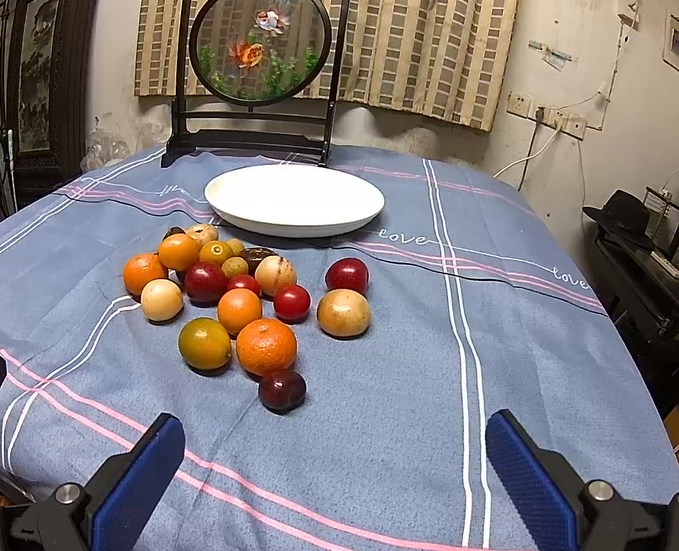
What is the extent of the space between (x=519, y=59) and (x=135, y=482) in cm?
150.1

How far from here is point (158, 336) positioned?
0.28 meters

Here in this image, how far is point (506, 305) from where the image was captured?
372mm

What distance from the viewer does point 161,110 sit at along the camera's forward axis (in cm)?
137.1

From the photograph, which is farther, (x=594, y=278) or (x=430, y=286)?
(x=594, y=278)

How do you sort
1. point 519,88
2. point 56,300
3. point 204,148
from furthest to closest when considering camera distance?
point 519,88, point 204,148, point 56,300

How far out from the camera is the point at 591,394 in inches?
10.52

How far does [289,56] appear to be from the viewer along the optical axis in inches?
25.39

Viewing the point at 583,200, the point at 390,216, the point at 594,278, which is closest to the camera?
the point at 390,216

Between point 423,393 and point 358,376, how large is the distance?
51 mm

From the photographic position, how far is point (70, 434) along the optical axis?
17.0 centimetres

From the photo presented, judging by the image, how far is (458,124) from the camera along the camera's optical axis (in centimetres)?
123.3

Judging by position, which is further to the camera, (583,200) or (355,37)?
(583,200)

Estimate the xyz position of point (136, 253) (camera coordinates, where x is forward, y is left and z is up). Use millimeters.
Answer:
(375, 234, 30)

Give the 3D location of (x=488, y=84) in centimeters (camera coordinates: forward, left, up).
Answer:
(103.6, -49.9, 65.8)

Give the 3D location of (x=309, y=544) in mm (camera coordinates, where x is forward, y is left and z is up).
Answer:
(147, 15, -135)

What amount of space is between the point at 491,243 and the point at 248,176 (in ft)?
1.30

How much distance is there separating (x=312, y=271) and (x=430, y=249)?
16.3cm

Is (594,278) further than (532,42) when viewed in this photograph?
Yes

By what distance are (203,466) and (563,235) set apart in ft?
5.17

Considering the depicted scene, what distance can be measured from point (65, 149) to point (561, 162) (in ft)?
7.12

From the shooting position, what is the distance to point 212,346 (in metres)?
0.24

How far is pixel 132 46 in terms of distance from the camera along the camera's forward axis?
122.3 centimetres
